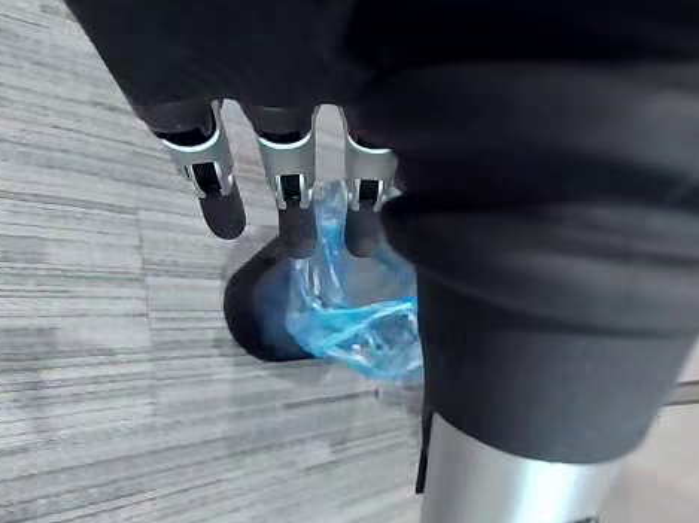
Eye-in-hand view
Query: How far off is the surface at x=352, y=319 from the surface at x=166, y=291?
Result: 27.0 centimetres
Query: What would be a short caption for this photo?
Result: Robotic hand above crumpled blue plastic
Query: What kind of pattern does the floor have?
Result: Grey streaks like wood grain
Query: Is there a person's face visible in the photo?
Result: No, there is no face visible in the photo.
